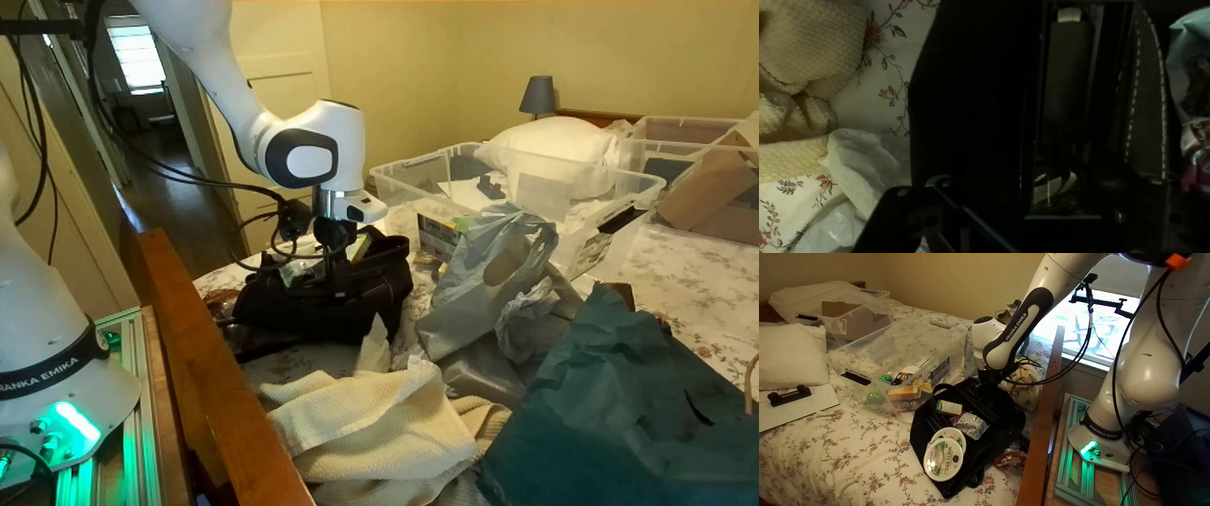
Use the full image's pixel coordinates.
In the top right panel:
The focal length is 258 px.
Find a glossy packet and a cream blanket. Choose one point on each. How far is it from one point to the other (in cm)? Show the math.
Glossy packet: pixel (1187, 70), depth: about 17.6 cm
Cream blanket: pixel (818, 46), depth: about 21.6 cm
Gap across the image: about 27.7 cm
Depth gap = 21.6 - 17.6 = 4.0 cm
Straight-line distance = sqrt(gap across the image^2 + depth gap^2) = sqrt(27.7^2 + 4.0^2) = 28.0 cm
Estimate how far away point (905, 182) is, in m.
0.239
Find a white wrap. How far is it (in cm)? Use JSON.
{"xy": [860, 158], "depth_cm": 22.1}
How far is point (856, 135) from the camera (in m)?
0.241
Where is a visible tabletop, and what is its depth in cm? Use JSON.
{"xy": [887, 80], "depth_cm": 26.5}
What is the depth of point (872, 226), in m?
0.090
